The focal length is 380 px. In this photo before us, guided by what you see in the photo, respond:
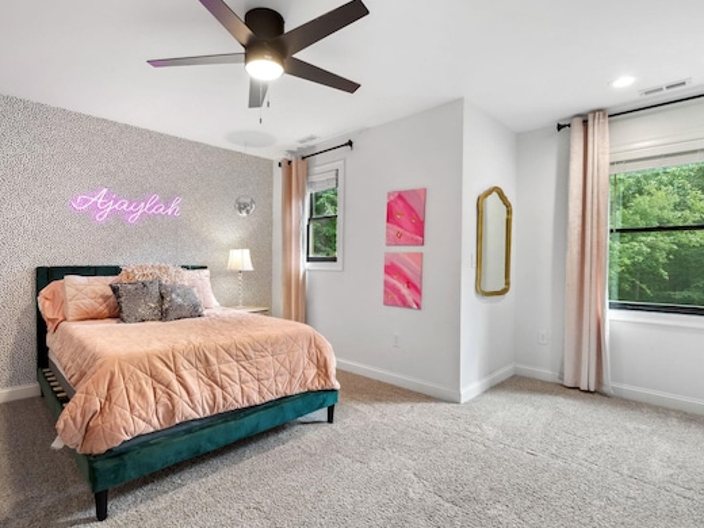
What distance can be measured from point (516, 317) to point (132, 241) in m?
4.08

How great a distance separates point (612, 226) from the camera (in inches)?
143

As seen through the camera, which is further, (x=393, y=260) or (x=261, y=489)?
(x=393, y=260)

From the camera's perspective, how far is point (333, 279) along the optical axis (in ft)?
14.1

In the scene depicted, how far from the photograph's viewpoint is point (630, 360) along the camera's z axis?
3511mm

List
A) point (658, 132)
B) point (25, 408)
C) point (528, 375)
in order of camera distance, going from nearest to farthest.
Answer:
1. point (25, 408)
2. point (658, 132)
3. point (528, 375)

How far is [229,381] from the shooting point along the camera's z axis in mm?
2151

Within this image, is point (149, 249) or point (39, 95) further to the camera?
point (149, 249)

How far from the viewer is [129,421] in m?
1.72

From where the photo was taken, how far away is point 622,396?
11.6 ft

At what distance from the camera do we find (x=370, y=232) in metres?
3.93

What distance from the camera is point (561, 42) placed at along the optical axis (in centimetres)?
247

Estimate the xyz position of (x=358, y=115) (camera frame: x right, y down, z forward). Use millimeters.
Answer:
(43, -1408, 3609)

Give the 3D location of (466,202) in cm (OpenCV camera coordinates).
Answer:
(97, -53, 334)

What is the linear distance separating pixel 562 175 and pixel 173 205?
4.01m

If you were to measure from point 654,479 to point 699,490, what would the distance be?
18cm

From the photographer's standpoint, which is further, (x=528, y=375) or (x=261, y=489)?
(x=528, y=375)

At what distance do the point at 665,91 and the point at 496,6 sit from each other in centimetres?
199

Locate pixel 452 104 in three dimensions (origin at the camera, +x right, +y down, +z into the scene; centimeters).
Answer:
(85, -136, 332)

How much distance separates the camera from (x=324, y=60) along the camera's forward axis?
2.60 meters

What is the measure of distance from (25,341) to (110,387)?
211cm

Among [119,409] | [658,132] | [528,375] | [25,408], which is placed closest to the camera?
[119,409]

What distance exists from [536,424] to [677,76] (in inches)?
108
